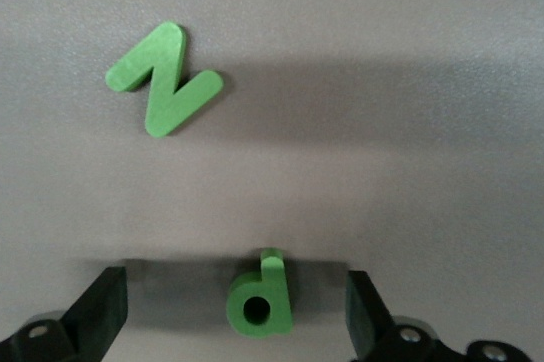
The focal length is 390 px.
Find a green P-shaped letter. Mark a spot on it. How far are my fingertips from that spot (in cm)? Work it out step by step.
Where the fingertips would meet: pixel (236, 289), depth ≈ 16.4 cm
Green P-shaped letter: pixel (259, 309), depth ≈ 15.2 cm
Forward = object depth - fingertip depth = 15.2 - 16.4 = -1.2 cm
Right of the fingertips ≈ 1.0 cm
Down from the fingertips ≈ 0.3 cm
Total distance = √(forward² + right² + down²) = √((-1.2)² + 1.0² + 0.3²) = 1.6 cm
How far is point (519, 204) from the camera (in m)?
0.144
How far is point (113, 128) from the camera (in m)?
0.141
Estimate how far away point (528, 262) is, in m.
0.148
